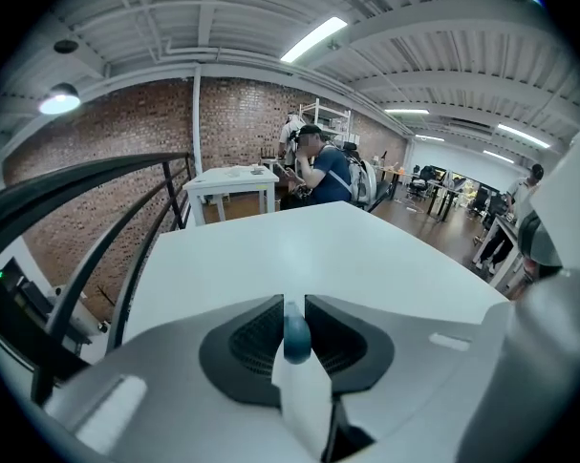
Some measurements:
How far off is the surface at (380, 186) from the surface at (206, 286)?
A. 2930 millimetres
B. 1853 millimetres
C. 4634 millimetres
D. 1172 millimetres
D. 1172 millimetres
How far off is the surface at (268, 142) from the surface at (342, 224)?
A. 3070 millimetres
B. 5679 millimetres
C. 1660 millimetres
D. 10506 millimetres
A. 3070 millimetres
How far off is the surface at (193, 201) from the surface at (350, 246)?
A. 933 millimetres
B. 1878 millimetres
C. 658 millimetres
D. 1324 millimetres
A. 933 millimetres
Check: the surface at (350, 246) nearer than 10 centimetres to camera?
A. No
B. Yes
A. No
